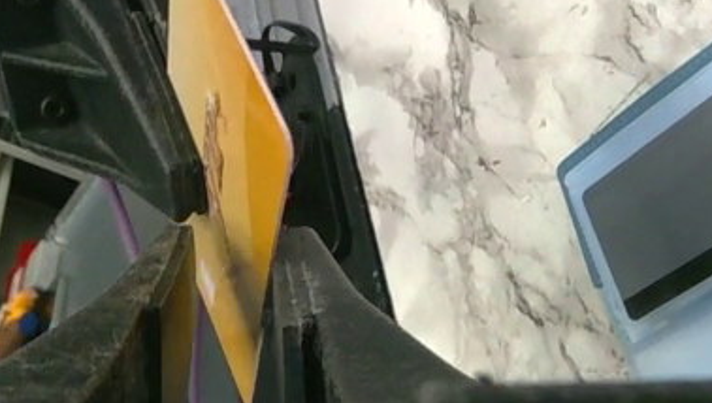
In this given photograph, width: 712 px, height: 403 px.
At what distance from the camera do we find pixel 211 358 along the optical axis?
0.501 m

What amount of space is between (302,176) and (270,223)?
36.4cm

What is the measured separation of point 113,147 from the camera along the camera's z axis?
18.0 centimetres

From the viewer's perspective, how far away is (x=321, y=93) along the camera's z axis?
506 millimetres

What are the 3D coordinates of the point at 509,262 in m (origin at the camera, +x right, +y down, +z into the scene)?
(0.060, 0.024, 0.336)

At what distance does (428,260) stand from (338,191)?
94mm

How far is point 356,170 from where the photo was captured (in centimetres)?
45.9

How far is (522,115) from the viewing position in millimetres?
359

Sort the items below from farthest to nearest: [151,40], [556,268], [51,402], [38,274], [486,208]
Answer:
1. [38,274]
2. [486,208]
3. [556,268]
4. [151,40]
5. [51,402]

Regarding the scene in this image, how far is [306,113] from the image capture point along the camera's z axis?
503mm

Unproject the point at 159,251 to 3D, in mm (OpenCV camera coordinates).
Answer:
(-30, 8, 124)

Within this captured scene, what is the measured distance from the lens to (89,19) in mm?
160

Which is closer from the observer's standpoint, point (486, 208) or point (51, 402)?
point (51, 402)

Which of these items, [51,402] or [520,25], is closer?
[51,402]

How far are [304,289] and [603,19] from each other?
268 mm

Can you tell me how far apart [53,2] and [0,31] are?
0.015 metres

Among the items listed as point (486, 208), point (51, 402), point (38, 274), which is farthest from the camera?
point (38, 274)

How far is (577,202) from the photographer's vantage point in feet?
1.001

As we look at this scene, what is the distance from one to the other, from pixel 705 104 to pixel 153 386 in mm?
237

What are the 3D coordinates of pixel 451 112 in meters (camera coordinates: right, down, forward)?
(0.045, -0.044, 0.402)

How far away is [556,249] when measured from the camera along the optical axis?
1.048 feet

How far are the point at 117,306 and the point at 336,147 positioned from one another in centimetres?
37.8

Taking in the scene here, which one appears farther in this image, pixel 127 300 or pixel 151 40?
pixel 151 40
